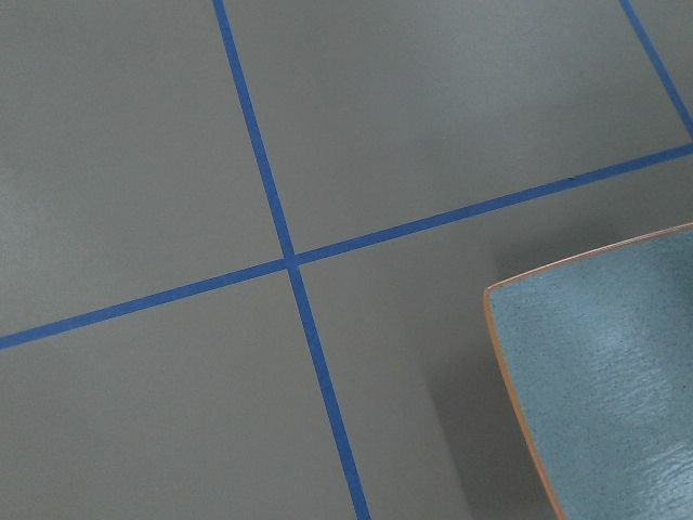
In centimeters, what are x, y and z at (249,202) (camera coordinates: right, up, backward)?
(-8.7, 5.4, -45.1)

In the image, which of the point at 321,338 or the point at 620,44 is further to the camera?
the point at 620,44

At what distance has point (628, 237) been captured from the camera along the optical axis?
1.485 ft

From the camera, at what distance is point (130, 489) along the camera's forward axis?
1.270ft

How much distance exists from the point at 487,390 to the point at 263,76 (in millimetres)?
353

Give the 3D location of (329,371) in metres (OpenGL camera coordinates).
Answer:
(-0.014, -0.090, -0.415)

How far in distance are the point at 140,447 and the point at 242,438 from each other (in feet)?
0.261

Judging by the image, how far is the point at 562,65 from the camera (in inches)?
19.56

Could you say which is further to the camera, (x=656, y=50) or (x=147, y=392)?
(x=656, y=50)

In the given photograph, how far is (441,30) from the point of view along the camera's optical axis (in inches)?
19.83

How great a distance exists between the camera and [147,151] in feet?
1.512

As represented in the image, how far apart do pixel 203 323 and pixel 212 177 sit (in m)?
0.133

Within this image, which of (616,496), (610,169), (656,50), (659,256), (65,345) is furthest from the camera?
(656,50)

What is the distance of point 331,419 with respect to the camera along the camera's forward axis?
0.405 meters

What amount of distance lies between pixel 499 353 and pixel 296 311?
0.551ft

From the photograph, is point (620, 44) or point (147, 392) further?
point (620, 44)

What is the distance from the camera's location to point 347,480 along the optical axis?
15.49 inches

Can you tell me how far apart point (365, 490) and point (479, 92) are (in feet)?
1.223

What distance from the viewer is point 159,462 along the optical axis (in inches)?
15.46

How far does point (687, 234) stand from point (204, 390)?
1.312 feet

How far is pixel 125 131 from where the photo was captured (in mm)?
465

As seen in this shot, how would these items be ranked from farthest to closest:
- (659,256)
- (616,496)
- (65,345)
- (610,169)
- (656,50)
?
1. (656,50)
2. (610,169)
3. (65,345)
4. (659,256)
5. (616,496)

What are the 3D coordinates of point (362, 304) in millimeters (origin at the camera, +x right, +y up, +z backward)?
(13, -37, -430)
